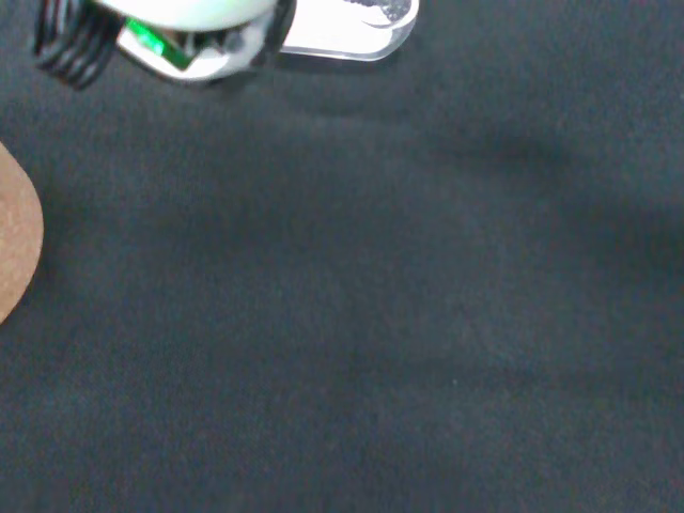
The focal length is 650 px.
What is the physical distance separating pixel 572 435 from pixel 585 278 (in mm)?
44

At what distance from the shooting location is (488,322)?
17.9 cm

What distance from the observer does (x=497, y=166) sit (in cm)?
20.1

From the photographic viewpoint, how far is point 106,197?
0.20m

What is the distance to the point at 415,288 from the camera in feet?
0.60

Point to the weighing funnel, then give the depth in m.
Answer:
(350, 30), 0.217 m

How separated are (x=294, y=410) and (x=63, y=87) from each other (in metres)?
0.13

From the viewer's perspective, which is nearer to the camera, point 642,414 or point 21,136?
point 642,414

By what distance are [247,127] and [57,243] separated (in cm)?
6.7

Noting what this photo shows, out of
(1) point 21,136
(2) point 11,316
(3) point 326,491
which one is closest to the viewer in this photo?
(3) point 326,491

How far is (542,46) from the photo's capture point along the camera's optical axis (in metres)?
0.22

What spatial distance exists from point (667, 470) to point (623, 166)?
8.9 cm

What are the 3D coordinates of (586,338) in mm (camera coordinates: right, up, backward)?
(65, -22, -177)

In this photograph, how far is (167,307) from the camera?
18.3cm

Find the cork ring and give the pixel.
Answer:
(12, 248)

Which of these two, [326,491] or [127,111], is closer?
[326,491]

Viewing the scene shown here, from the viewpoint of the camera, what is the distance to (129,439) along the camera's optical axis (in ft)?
0.55

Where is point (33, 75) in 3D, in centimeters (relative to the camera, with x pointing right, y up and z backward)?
(-10.3, 6.0, -21.8)

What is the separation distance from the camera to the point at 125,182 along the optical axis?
201 mm
